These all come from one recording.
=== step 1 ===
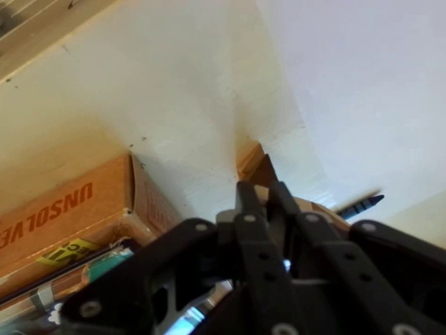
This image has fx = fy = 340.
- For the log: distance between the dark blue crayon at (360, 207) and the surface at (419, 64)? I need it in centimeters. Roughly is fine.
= 13
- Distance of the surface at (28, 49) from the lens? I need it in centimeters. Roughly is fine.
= 18
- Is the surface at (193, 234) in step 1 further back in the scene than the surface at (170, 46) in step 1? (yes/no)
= no
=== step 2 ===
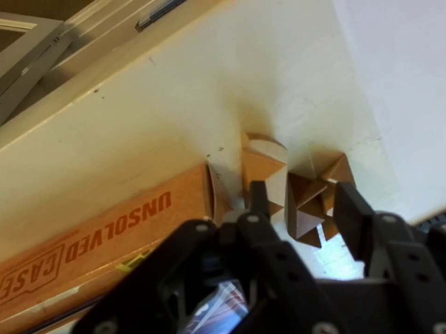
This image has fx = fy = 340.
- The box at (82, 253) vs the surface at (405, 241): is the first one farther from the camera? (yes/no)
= yes
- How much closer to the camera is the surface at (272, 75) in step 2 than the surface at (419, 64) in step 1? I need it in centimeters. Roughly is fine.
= 4
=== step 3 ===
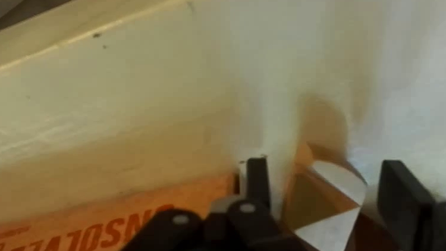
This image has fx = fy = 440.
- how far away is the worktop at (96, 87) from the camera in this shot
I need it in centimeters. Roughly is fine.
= 17
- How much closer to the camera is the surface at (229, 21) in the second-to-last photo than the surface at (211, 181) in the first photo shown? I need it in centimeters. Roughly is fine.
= 8
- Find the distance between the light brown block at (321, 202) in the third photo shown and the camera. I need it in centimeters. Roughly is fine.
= 17
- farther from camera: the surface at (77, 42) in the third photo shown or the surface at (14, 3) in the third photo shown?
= surface at (14, 3) in the third photo shown
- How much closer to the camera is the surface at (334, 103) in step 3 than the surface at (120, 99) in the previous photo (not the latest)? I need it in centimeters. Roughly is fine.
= 3
